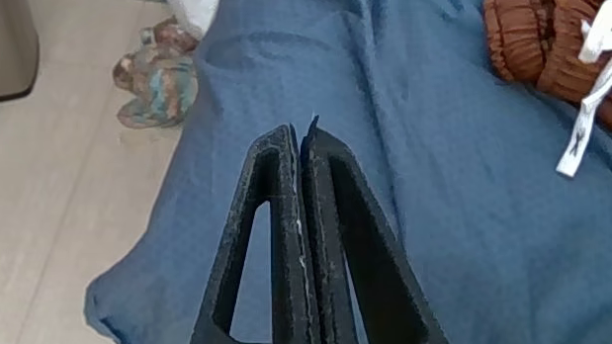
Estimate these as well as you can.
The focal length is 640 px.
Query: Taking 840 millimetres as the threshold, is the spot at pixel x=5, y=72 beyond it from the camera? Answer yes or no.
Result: Yes.
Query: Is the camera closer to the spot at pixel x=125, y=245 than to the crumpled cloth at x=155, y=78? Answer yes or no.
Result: Yes.
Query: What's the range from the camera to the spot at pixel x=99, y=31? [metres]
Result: Approx. 1.267 metres.
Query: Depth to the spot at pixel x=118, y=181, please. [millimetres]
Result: Approx. 1057 millimetres.
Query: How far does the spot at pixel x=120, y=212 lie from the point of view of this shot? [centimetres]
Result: Approx. 102.2 centimetres.
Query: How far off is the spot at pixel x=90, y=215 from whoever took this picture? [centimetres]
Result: Approx. 101.0 centimetres.
